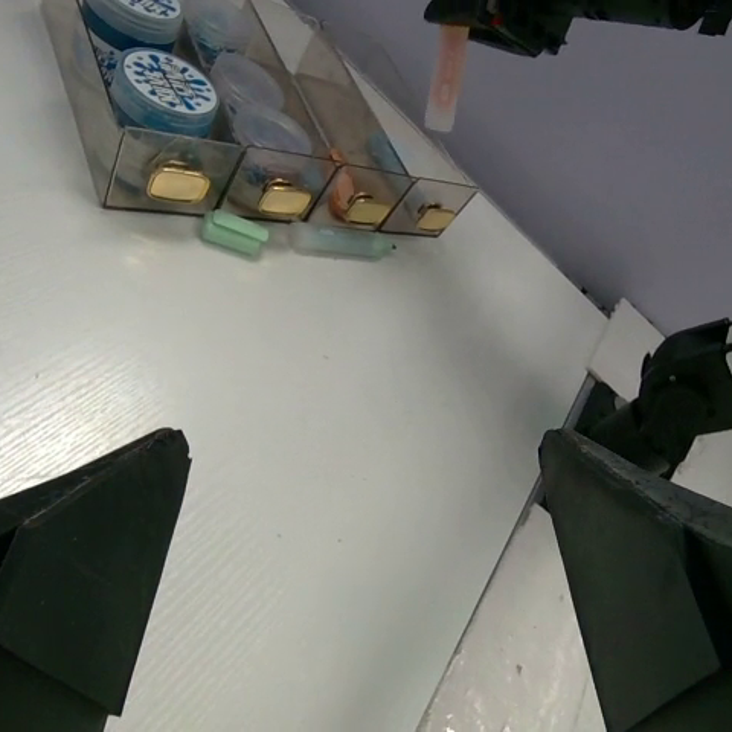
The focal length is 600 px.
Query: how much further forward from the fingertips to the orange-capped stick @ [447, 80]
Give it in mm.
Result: 387
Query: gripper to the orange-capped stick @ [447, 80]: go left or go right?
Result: right
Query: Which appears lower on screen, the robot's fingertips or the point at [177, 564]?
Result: the point at [177, 564]
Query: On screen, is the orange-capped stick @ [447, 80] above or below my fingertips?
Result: above
